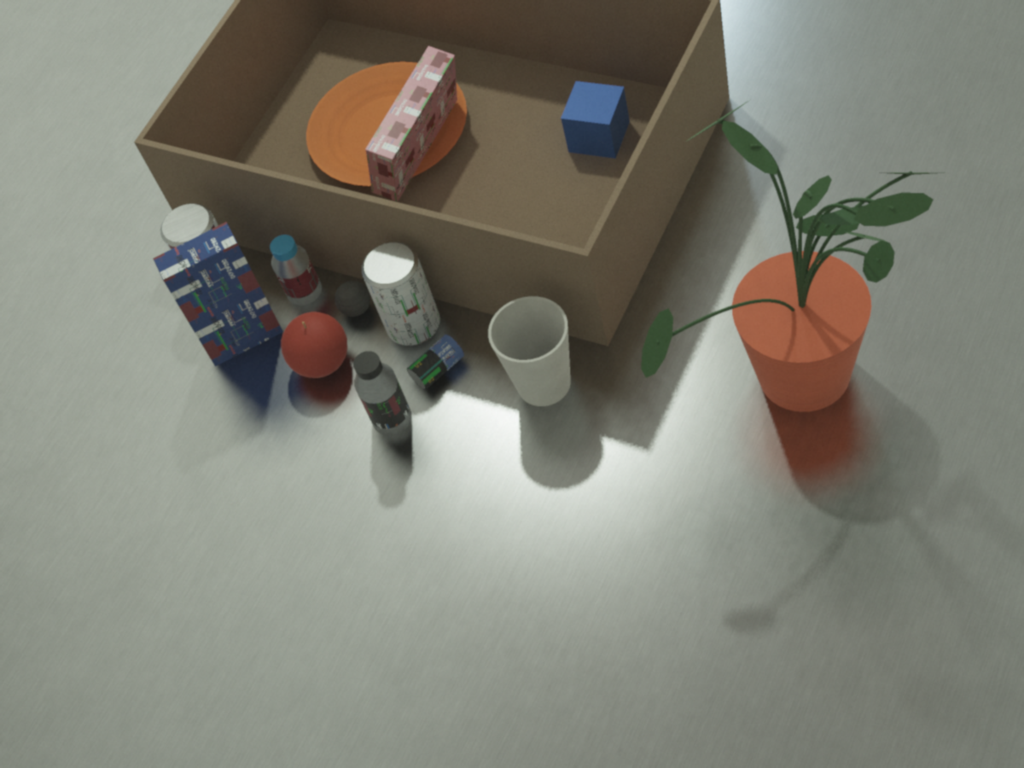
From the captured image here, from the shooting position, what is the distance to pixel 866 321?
1.608 meters

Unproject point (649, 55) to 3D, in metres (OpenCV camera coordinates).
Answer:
(0.173, -0.413, 1.971)

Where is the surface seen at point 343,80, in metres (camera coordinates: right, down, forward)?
(-0.225, -0.406, 2.094)

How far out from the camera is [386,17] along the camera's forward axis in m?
2.135

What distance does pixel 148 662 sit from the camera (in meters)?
1.689

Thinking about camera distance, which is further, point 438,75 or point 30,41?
point 30,41

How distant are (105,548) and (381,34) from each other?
818 mm

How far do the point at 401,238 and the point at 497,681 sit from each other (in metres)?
0.526

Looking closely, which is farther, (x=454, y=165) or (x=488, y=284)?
(x=454, y=165)

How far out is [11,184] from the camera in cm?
213.1

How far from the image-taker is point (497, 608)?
1.649 m

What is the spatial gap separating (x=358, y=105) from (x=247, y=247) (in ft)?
0.835

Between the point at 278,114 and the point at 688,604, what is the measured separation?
36.05 inches

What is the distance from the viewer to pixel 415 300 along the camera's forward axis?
5.882 ft

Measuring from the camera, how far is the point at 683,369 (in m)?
1.771

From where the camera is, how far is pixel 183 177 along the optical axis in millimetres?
1910

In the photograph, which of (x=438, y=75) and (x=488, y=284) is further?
(x=438, y=75)
